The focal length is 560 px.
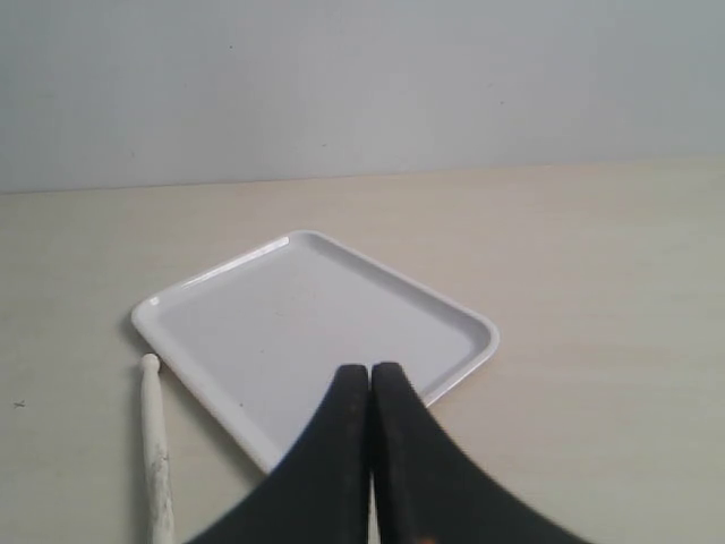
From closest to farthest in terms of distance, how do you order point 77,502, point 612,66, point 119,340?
1. point 77,502
2. point 119,340
3. point 612,66

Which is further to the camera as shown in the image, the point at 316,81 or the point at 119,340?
the point at 316,81

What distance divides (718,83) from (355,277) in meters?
0.47

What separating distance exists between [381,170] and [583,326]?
0.35 m

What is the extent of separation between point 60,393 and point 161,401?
78mm

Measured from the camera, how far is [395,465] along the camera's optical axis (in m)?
0.08

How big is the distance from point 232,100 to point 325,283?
0.29 meters

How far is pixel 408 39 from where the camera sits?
2.020 ft

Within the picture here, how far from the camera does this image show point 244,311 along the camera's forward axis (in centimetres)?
47.7

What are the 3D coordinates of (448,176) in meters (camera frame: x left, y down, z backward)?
(-0.109, -0.092, -0.696)

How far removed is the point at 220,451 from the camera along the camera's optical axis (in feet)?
1.16

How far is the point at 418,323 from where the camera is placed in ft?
1.47

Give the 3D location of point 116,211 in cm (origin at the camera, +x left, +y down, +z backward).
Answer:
(29.1, -4.6, -66.9)

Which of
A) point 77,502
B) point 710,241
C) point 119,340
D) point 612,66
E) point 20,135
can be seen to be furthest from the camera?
point 20,135

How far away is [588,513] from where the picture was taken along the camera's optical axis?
30.1cm

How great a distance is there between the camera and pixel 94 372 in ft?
1.39

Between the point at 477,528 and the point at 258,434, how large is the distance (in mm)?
319

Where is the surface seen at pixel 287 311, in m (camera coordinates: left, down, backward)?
(0.062, 0.052, -0.473)

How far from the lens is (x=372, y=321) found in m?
0.45

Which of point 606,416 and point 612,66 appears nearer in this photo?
point 606,416

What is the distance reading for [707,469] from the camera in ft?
1.05

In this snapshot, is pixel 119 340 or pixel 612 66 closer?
pixel 119 340

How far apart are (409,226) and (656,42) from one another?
1.090 feet
